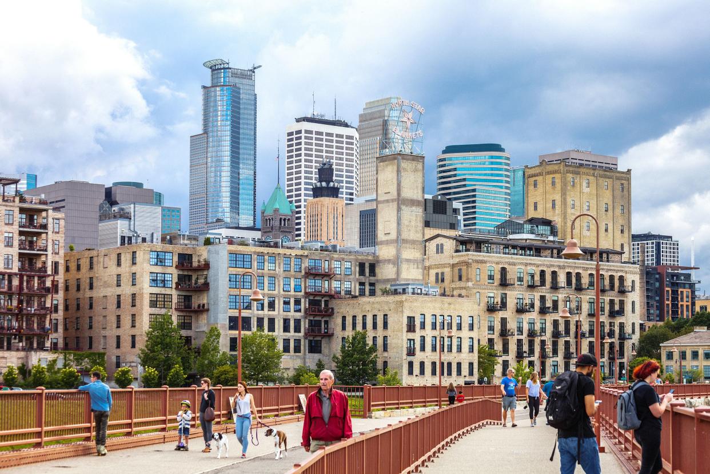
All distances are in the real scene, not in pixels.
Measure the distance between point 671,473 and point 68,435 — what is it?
16.5m

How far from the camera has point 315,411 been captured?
19875 mm

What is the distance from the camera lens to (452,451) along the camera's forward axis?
31828mm

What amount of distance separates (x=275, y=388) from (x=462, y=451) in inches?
655

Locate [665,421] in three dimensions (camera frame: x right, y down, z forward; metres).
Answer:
(5.64, 3.35, 20.59)

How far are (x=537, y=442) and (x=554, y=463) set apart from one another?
739 centimetres

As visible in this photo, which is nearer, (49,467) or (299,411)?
(49,467)

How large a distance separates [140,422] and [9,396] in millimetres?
7975

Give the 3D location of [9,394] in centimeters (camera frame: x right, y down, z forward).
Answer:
(-821, 374, 2695)

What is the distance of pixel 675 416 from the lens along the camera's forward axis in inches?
744

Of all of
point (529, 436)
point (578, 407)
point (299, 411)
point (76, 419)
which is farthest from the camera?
point (299, 411)

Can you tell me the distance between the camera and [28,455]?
27406 millimetres

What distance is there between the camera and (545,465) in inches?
1083

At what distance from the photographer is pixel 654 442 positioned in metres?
17.6

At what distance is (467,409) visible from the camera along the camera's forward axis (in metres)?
42.2

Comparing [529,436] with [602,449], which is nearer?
[602,449]

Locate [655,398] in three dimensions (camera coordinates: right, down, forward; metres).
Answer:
(4.67, 2.50, 17.59)

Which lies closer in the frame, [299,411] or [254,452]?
[254,452]

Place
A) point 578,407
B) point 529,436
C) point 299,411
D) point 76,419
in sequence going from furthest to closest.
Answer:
point 299,411 > point 529,436 > point 76,419 > point 578,407

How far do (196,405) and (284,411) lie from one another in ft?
32.6

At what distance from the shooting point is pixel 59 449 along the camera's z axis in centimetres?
2875

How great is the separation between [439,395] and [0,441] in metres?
38.0

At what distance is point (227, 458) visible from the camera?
3116 cm
